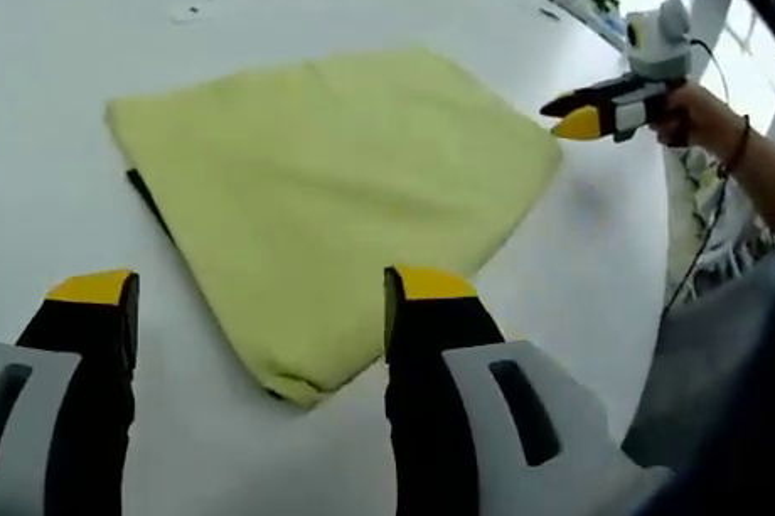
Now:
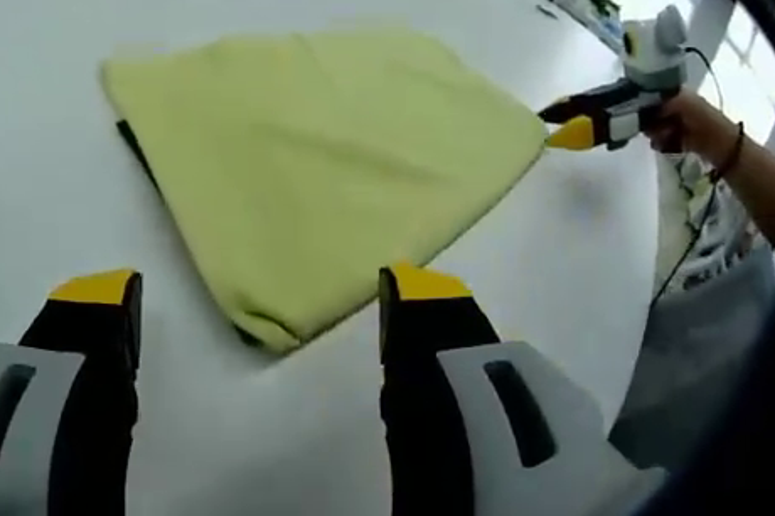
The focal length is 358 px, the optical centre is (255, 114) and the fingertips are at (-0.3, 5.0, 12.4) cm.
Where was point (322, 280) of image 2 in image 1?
[339, 325]
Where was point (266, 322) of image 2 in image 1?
[293, 381]
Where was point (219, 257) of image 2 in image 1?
[242, 316]
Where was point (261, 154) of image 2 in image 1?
[276, 199]
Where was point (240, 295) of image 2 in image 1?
[269, 360]
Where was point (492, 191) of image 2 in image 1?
[507, 220]
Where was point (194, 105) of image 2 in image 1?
[205, 147]
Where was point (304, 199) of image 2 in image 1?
[320, 245]
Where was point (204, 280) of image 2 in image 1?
[231, 343]
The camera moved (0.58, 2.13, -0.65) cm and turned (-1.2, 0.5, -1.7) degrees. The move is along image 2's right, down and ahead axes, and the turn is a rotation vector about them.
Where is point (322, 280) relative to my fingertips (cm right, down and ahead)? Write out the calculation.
In image 1: (339, 325)
Lens distortion: too large to triangulate
Depth by eye: about 15.3 cm
Right of the camera: about 3.1 cm
Down from the camera: about 7.8 cm
Offset = (right, down, depth) - fingertips = (3.1, 7.8, 15.3) - (-0.3, 5.0, 12.4) = (3.4, 2.8, 2.9) cm
Between the fingers? no
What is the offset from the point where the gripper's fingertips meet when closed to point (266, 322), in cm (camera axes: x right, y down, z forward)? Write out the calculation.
In image 1: (293, 381)
Lens distortion: too large to triangulate
Depth by eye: about 12.6 cm
Right of the camera: about 0.4 cm
Down from the camera: about 8.3 cm
Offset = (right, down, depth) - fingertips = (0.4, 8.3, 12.6) - (-0.3, 5.0, 12.4) = (0.7, 3.3, 0.2) cm
Between the fingers? no
